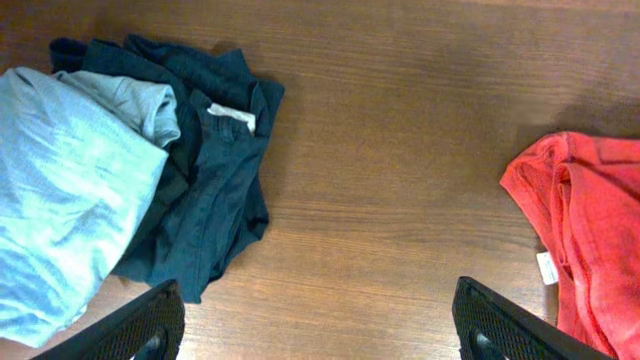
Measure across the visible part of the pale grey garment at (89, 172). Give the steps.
Physical size ~ 21.3 cm
Edges: (89, 73), (89, 299)
Size in the image = 299 - 73 = 226 px
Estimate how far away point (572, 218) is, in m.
0.328
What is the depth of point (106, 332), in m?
0.064
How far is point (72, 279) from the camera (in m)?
0.276
